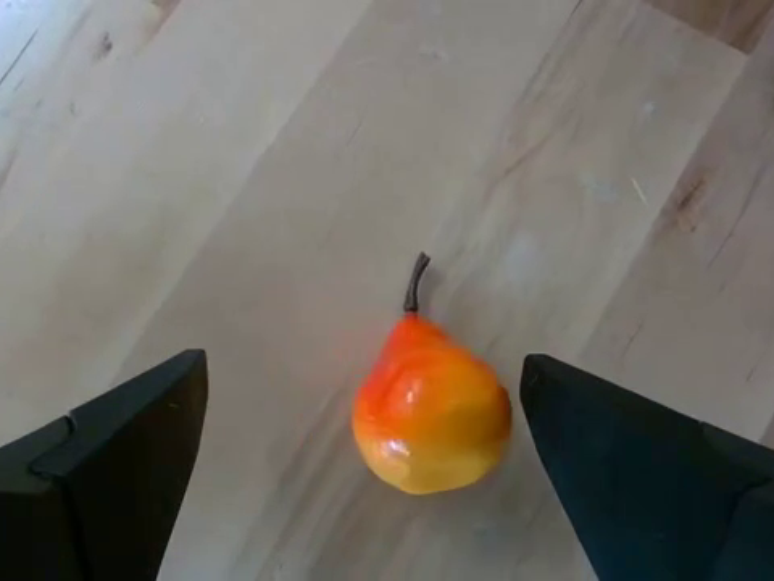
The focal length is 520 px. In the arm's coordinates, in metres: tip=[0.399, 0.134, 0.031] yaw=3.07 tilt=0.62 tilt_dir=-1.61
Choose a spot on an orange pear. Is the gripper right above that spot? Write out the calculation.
Orange pear: at (431, 409)
Going straight down, the gripper lands at: (367, 385)
Gap right in the image ≈ 0.010 m
Gap up in the image ≈ -0.006 m
Image right, in the arm's axes = (cos(yaw), sin(yaw)) = (cos(3.07), sin(3.07)) = (-0.997, 0.072)
Image up, in the arm's axes = (-sin(yaw), cos(yaw)) = (-0.072, -0.997)
Move = gap right × image right + gap up × image up = 0.010 × (-0.997, 0.072) + (-0.006) × (-0.072, -0.997) = (-0.010, 0.007) m
New position = tip + move = (0.399, 0.134) + (-0.010, 0.007) = (0.389, 0.141) m
Length of the move = √((-0.010)² + 0.007²) = 0.012 m
Lined up (within 0.02 m)? 0.012 < 0.02, so yes
